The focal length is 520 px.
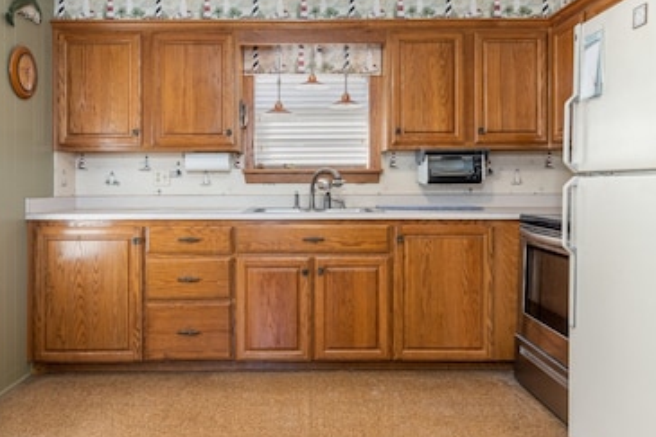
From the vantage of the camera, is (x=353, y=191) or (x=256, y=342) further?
(x=353, y=191)

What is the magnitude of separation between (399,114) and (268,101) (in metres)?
0.89

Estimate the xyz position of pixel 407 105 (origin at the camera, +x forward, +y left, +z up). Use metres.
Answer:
(3.33, -0.50, 0.74)

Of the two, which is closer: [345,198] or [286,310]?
[286,310]

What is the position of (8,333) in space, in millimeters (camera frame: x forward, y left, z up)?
(2730, 1733, -617)

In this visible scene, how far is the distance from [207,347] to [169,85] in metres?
1.64

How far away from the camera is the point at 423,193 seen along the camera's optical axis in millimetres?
3626

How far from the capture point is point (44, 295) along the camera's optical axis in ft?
9.64

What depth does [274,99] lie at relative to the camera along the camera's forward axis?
348 cm

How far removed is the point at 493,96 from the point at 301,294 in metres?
1.75

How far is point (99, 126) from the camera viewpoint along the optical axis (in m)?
3.20

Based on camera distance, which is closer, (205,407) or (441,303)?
(205,407)

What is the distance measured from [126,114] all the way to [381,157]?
1.71 meters

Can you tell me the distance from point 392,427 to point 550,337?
906 mm

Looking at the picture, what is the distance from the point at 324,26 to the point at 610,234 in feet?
6.98

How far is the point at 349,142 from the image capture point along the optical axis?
3.57 metres

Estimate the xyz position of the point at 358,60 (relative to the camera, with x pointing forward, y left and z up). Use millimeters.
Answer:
(3409, -196, 1062)

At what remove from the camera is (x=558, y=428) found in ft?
8.23

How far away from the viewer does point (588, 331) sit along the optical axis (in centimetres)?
208

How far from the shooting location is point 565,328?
2574 millimetres

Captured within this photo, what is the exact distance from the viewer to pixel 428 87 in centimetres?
333
